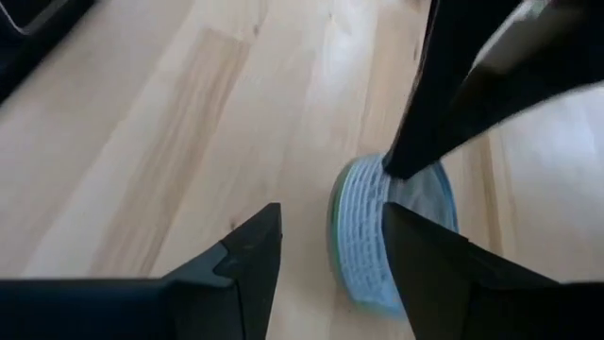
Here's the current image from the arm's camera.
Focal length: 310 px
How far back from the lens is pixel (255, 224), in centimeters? 9
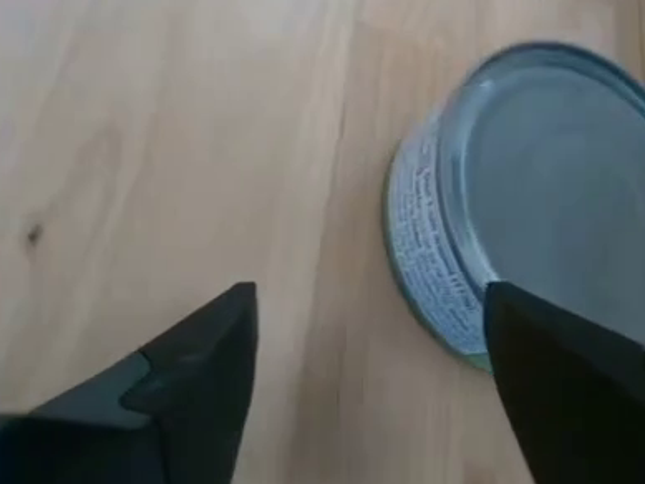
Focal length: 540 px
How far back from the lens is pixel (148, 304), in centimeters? 12
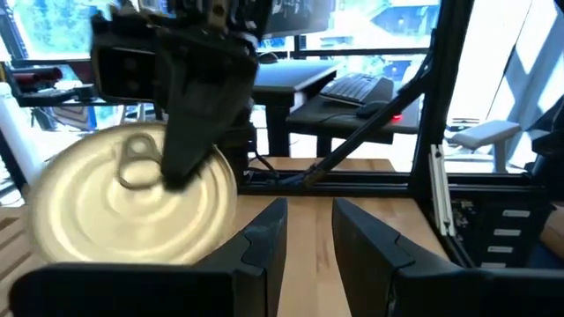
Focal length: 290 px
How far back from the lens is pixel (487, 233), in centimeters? 57
